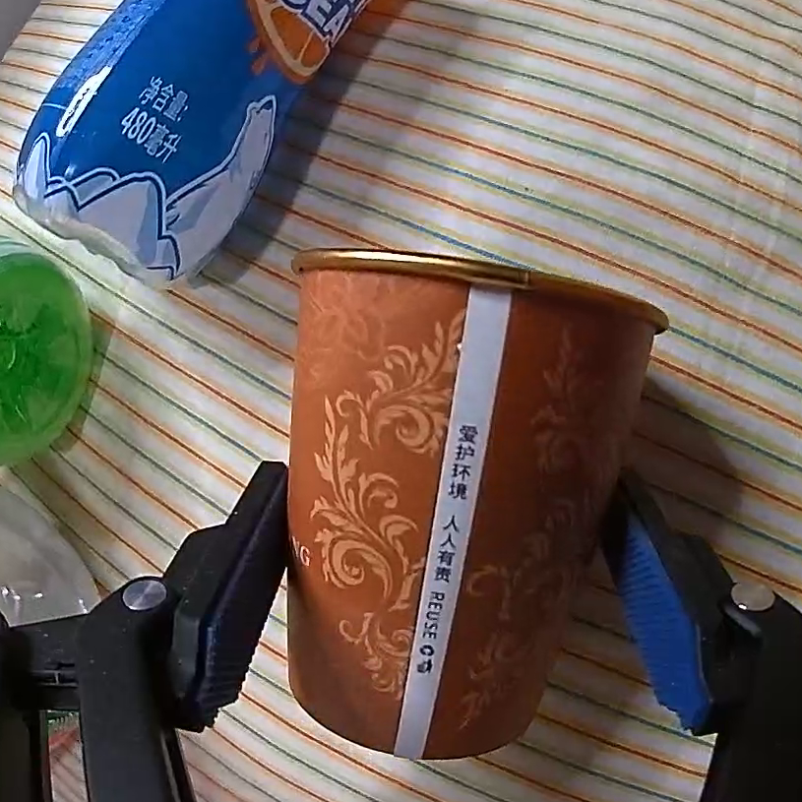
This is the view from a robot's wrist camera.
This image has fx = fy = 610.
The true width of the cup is 2.0 in.
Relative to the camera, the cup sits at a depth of 3.2 in.
